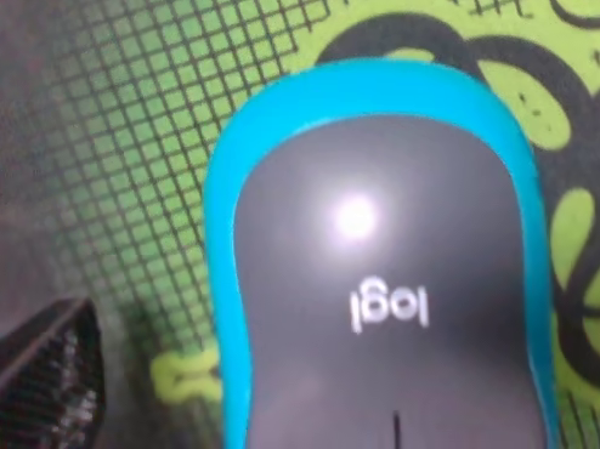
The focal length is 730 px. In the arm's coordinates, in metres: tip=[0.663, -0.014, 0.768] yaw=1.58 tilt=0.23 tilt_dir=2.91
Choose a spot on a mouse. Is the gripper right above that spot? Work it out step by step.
Mouse: pixel (374, 221)
Going straight down, the gripper lands at: (383, 349)
Error right in the image ≈ -0.002 m
Error up in the image ≈ 0.024 m
Image right, in the arm's axes = (cos(yaw), sin(yaw)) = (cos(1.58), sin(1.58)) = (-0.009, 1.000)
Image up, in the arm's axes = (-sin(yaw), cos(yaw)) = (-1.000, -0.009)
Move = error right × image right + error up × image up = -0.002 × (-0.009, 1.000) + 0.024 × (-1.000, -0.009) = (-0.024, -0.002) m
Goal = tip + move = (0.663, -0.014) + (-0.024, -0.002) = (0.639, -0.016) m
Length of the move = √((-0.024)² + (-0.002)²) = 0.024 m
Lined up (within 0.02 m)? 0.024 ≥ 0.02, so no
